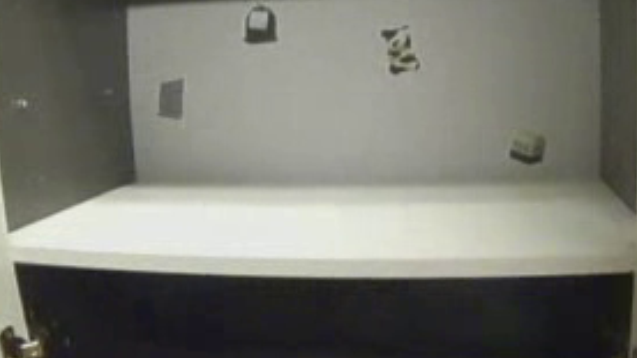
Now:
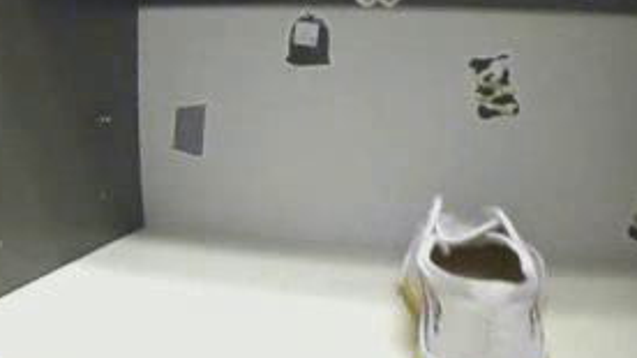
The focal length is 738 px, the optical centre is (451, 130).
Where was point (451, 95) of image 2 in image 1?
[369, 59]
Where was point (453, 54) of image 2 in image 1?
[369, 27]
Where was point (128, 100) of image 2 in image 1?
[122, 79]
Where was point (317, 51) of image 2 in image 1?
[267, 32]
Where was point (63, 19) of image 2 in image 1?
[75, 16]
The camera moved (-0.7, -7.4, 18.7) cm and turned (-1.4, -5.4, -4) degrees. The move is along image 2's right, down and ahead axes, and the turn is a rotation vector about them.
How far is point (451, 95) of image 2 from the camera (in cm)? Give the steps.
In image 1: (369, 59)
Lens distortion: too large to triangulate
Depth by eye ~ 55.3 cm
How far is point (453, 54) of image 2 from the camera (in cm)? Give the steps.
In image 1: (369, 27)
Lens distortion: too large to triangulate
Depth by eye ~ 54.7 cm
